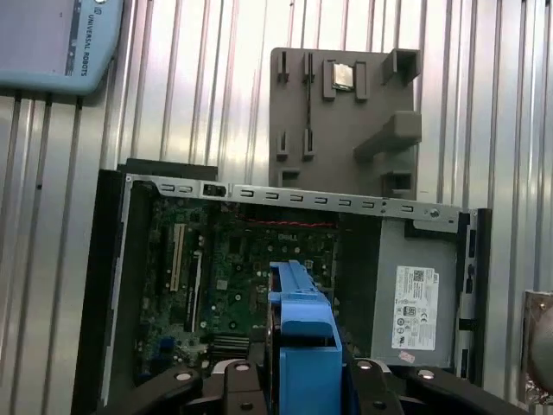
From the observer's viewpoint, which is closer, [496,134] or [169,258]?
[169,258]

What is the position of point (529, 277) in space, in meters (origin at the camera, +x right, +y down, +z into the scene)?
(0.375, 0.095, 0.499)

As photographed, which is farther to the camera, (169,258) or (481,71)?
(481,71)

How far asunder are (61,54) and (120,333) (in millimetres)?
361

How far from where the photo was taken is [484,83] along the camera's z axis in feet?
1.68

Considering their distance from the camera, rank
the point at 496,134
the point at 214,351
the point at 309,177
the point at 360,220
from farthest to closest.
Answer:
the point at 496,134 > the point at 309,177 > the point at 214,351 > the point at 360,220

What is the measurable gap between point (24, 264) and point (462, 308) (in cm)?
52.6

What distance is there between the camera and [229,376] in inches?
3.88

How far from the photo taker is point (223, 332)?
44.9 cm

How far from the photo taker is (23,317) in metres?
0.45

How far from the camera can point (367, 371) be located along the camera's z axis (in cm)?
10.4

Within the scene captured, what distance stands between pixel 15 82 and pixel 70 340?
1.111 ft

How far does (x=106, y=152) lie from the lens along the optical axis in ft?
1.53

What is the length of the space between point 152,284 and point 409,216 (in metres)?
0.32

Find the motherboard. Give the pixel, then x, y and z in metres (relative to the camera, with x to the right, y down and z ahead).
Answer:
(251, 277), at (-0.031, 0.086, 0.456)

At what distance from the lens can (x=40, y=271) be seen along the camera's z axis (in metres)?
0.45

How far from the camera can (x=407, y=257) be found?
32.8 centimetres

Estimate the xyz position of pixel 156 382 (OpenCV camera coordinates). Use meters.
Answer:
(-0.034, 0.048, 0.097)
